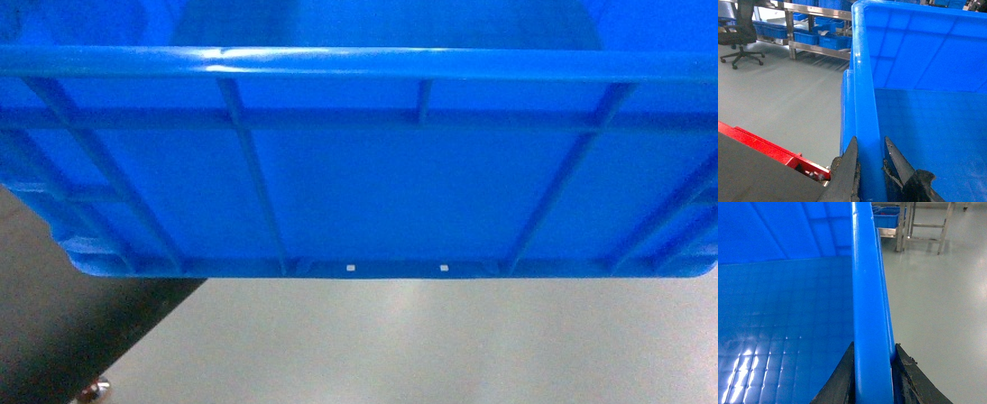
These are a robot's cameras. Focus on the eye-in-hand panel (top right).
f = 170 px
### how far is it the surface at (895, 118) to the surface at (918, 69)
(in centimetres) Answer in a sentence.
The actual distance between the surface at (895, 118) and the surface at (918, 69) is close to 9.3 centimetres.

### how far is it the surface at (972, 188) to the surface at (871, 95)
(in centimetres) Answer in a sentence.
The actual distance between the surface at (972, 188) and the surface at (871, 95) is close to 23.4 centimetres.

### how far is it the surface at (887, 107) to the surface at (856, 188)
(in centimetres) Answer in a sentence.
The actual distance between the surface at (887, 107) and the surface at (856, 188) is close to 25.9 centimetres.

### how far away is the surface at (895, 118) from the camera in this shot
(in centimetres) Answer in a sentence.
The range from the camera to the surface at (895, 118) is 30.3 centimetres.

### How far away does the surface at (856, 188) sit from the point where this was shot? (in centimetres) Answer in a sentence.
The range from the camera to the surface at (856, 188) is 6.8 centimetres.

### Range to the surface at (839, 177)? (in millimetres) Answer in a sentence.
Relative to the camera, the surface at (839, 177) sits at a depth of 70 millimetres.

